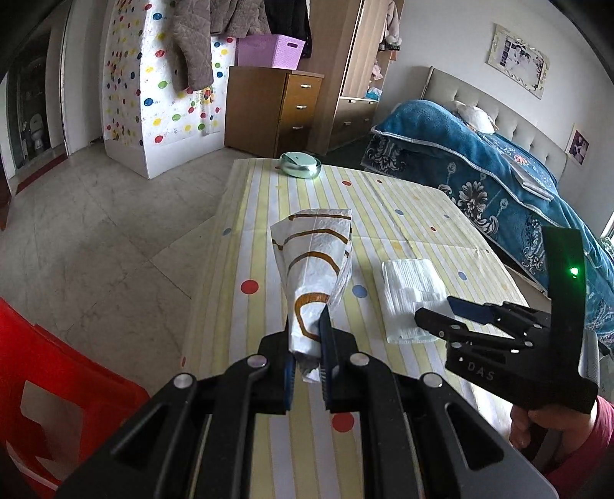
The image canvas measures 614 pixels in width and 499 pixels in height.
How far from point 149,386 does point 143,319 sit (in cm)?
20.6

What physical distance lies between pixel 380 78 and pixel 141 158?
213.1 cm

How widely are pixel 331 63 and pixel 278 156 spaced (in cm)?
73.2

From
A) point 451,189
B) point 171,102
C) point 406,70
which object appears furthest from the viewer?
point 406,70

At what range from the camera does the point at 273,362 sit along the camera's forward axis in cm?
7.9

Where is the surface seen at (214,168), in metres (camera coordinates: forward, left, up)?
(1.212, 0.527, 0.519)

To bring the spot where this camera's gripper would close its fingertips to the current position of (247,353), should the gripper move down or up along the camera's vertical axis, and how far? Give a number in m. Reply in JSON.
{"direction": "down", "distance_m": 0.031}

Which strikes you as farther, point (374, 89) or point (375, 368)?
point (374, 89)

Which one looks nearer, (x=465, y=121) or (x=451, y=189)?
(x=451, y=189)

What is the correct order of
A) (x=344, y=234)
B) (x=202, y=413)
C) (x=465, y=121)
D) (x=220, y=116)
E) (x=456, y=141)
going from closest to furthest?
1. (x=202, y=413)
2. (x=344, y=234)
3. (x=456, y=141)
4. (x=220, y=116)
5. (x=465, y=121)

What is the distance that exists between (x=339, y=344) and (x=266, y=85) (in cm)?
141.5

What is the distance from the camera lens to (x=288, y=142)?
1.354 meters

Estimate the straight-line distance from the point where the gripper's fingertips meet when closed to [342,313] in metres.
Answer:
0.069

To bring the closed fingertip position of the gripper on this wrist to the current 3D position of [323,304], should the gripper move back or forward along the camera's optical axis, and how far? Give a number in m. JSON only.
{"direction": "back", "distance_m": 0.028}

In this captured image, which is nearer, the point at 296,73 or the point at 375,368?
the point at 375,368

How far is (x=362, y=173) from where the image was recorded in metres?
0.420

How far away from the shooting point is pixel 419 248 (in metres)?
0.279

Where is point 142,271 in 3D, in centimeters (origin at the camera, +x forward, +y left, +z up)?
(66.6, 55.8, -4.3)

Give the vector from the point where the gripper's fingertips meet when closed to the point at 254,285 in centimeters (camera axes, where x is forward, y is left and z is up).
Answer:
(6.6, 4.4, 1.3)

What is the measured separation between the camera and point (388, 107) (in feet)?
6.630

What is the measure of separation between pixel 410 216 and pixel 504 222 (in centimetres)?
42.9

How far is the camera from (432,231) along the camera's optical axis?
1.046ft

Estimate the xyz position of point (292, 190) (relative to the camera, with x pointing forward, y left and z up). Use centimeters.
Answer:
(32.1, 1.9, 9.6)

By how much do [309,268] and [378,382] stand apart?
0.208 ft

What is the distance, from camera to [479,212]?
52.5 cm

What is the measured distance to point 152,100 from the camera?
78.7cm

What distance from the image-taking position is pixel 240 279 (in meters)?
0.199
